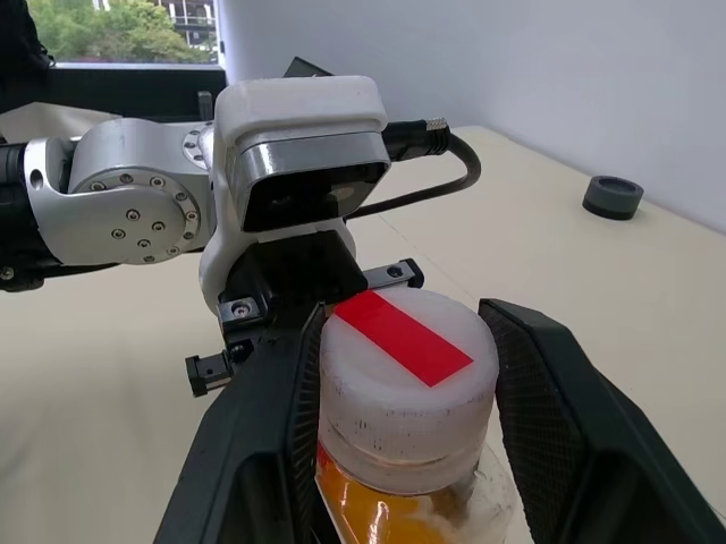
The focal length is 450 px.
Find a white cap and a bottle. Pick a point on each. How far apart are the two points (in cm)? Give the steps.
White cap: at (406, 436), depth ≈ 8.4 cm
Bottle: at (410, 473), depth ≈ 9.0 cm
Difference across the image ≈ 1.0 cm
Depth difference = 9.0 - 8.4 = 0.6 cm
Distance = √(difference across the image² + depth difference²) = √(1.0² + 0.6²) = 1.2 cm
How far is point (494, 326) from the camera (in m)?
0.092
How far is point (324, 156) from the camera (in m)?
0.123
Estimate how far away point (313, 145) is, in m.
0.122
